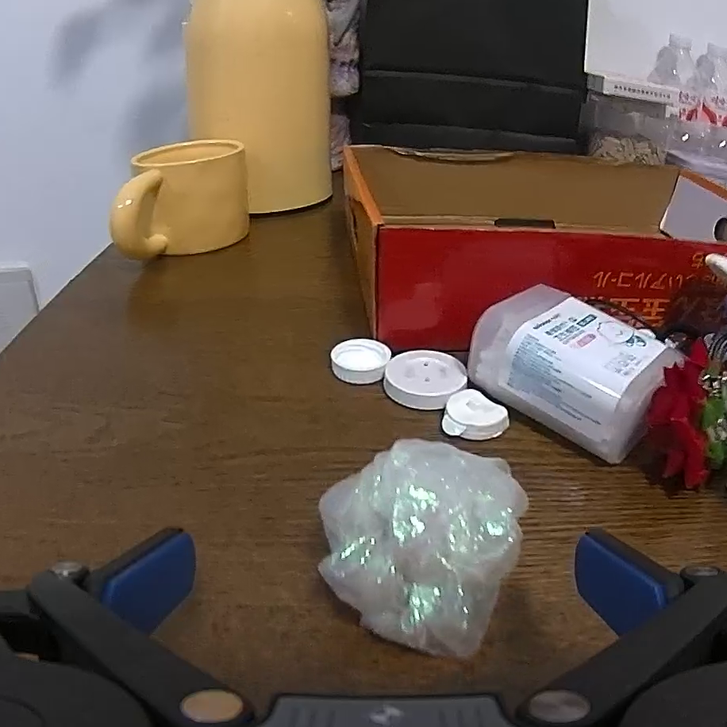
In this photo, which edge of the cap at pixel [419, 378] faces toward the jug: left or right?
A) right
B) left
B
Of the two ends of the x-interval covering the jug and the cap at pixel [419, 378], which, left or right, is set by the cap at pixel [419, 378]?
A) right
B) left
A
